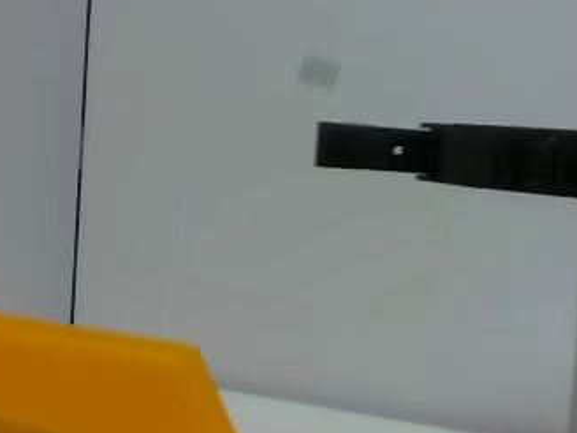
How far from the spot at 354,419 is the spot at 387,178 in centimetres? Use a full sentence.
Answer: Between the spot at 387,178 and the spot at 354,419, the distance is 18.5 centimeters.
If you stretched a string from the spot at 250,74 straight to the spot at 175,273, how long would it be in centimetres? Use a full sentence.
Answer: The real-world distance between the spot at 250,74 and the spot at 175,273 is approximately 17.6 centimeters.
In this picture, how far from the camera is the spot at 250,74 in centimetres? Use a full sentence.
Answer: The distance between the camera and the spot at 250,74 comes out to 85.1 centimeters.
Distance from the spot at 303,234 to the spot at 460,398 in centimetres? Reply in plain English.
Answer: Straight-line distance, the spot at 460,398 to the spot at 303,234: 17.1 centimeters.
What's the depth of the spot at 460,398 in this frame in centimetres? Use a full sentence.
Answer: The distance between the camera and the spot at 460,398 comes out to 83.7 centimeters.
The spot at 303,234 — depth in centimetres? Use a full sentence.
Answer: The spot at 303,234 appears at a camera distance of 85.4 centimeters.
